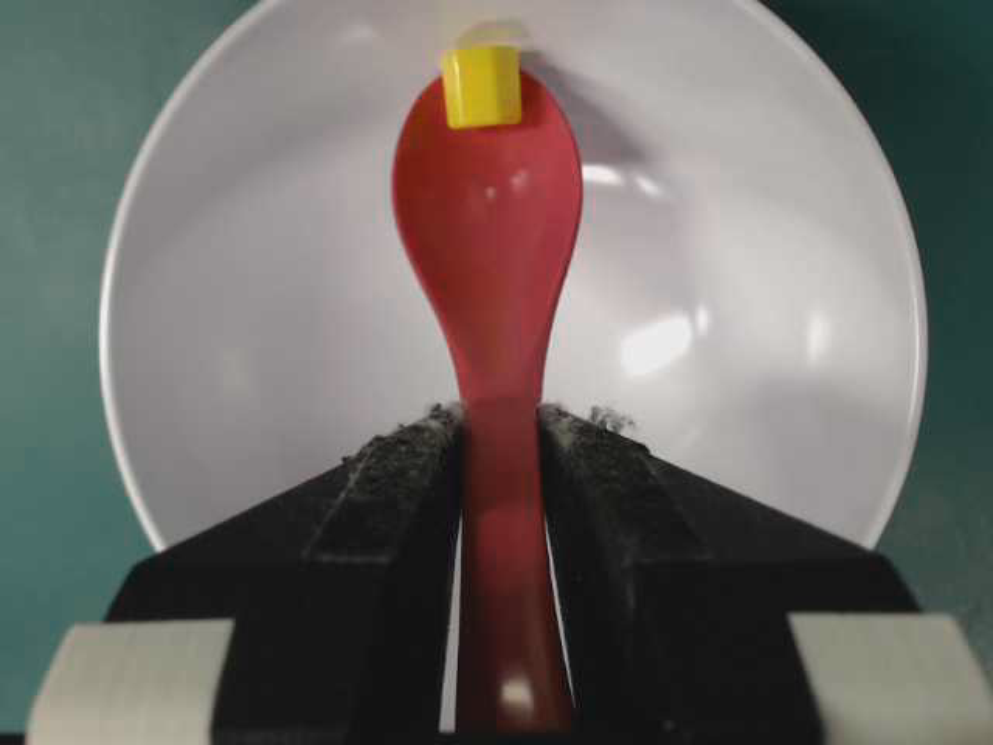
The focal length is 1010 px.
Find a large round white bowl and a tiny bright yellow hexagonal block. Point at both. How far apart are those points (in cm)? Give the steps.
Large round white bowl: at (742, 306), depth ≈ 21.0 cm
Tiny bright yellow hexagonal block: at (481, 76), depth ≈ 16.0 cm
Gap across the image ≈ 6.3 cm
Depth gap = 21.0 - 16.0 = 5.0 cm
Straight-line distance = √(gap across the image² + depth gap²) = √(6.3² + 5.0²) = 8.0 cm
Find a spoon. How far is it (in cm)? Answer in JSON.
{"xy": [487, 200], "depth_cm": 16.1}
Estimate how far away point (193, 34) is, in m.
0.239
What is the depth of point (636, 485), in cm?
10.9
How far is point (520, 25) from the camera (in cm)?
18.5
